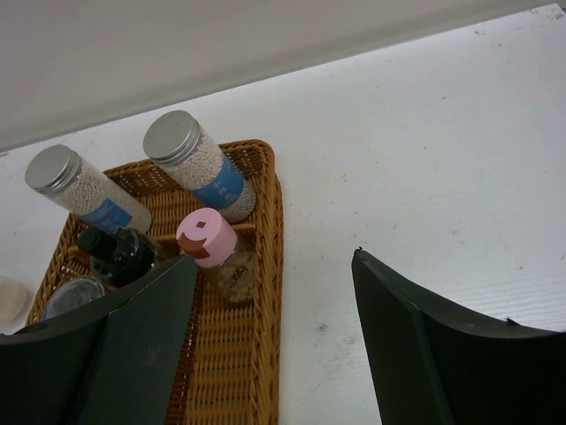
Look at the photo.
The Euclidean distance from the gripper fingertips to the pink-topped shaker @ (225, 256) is 7.2 in.
